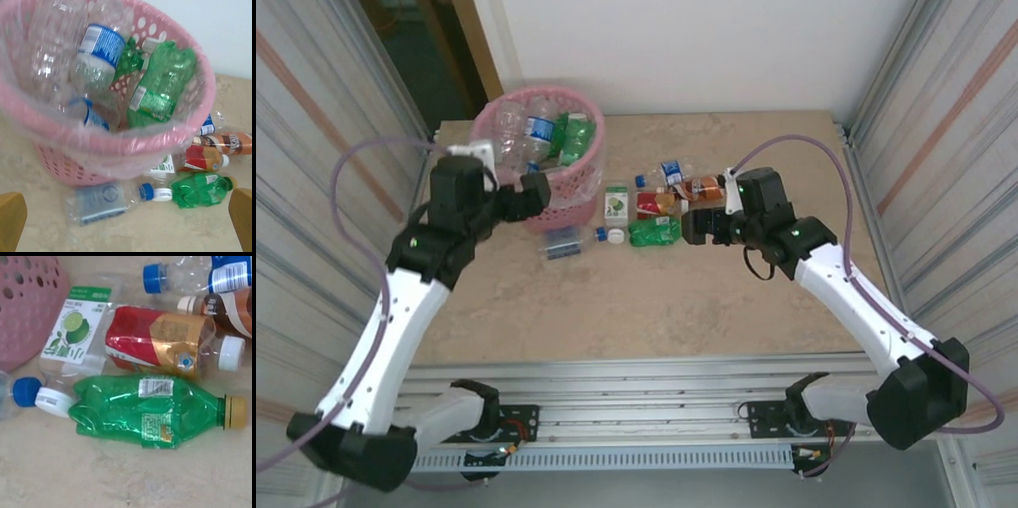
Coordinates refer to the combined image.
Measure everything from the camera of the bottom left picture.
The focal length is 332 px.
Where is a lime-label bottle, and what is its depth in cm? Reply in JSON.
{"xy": [72, 330], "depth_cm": 34.8}
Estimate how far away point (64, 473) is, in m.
0.342
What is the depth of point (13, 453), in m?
0.368
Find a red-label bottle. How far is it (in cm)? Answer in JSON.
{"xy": [160, 339], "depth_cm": 29.3}
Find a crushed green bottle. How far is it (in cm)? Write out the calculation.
Pixel: (144, 413)
Edges: (72, 407), (246, 416)
Size in the image = sqrt((246 - 72)^2 + (416 - 407)^2) = 174 px
True size: about 15.5 cm
Distance from the camera = focal length * true size / size in the image = 332 * 15.5 / 174 = 29.6 cm
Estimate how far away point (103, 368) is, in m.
0.369
